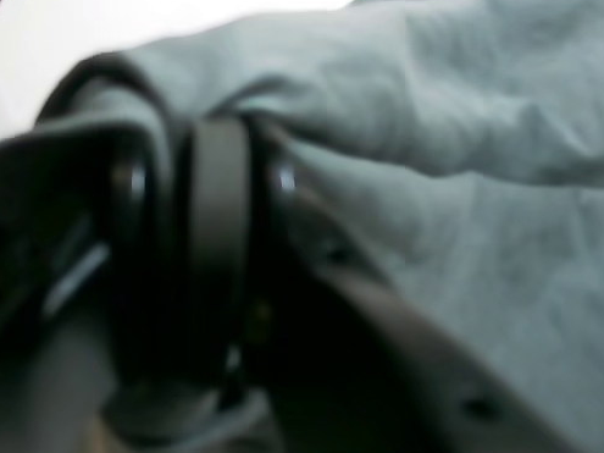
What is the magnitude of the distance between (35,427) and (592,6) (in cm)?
27.8

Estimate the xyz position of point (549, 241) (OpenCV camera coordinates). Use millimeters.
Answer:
(88, 5, 263)

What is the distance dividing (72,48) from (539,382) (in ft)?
0.812

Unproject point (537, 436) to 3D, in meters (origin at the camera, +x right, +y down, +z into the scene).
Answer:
(0.020, 0.019, 0.065)

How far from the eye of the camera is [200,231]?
9.6 centimetres

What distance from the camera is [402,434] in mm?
67

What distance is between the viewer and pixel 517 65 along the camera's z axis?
0.917 feet

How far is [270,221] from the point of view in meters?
0.095

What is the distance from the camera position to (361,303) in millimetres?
78

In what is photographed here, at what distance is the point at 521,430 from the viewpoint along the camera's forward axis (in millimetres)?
65

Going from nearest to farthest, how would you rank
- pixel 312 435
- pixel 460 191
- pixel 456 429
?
1. pixel 456 429
2. pixel 312 435
3. pixel 460 191

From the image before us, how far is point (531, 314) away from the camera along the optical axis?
258mm

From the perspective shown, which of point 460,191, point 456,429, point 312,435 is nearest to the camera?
point 456,429

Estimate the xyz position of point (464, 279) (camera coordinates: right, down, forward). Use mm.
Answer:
(55, 18, 248)

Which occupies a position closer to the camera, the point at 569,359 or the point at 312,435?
the point at 312,435

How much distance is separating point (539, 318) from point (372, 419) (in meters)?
0.202

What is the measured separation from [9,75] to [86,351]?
0.262m

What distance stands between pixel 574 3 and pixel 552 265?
10.7 centimetres

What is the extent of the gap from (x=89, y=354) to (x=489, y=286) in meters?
0.189

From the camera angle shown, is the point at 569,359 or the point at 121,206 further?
the point at 569,359

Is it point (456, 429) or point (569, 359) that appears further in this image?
point (569, 359)

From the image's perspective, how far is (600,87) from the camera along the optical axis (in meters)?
0.278

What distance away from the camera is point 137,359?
10.1 centimetres
